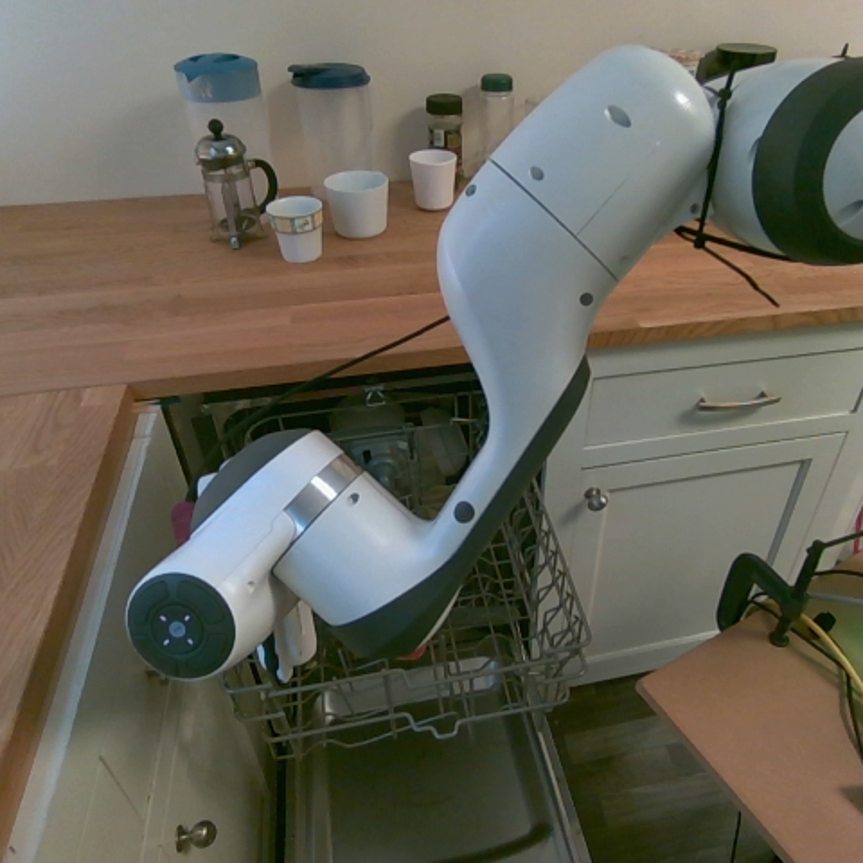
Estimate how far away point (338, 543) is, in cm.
45.3
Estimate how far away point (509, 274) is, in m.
0.369
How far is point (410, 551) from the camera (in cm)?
46.4
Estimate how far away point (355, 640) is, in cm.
46.6
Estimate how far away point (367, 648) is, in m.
0.462
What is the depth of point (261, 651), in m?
0.597
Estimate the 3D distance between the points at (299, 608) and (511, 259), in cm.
41.1
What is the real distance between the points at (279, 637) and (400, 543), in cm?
20.3
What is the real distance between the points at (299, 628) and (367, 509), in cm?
22.5
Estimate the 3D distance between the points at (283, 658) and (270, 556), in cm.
19.9
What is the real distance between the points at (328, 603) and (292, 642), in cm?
16.5
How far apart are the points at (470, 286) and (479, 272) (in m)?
0.010
